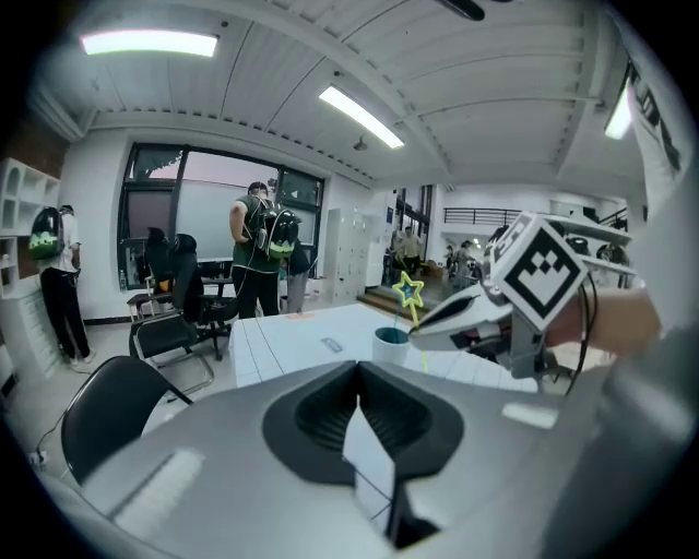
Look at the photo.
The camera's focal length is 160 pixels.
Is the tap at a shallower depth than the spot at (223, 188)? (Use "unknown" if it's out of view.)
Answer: unknown
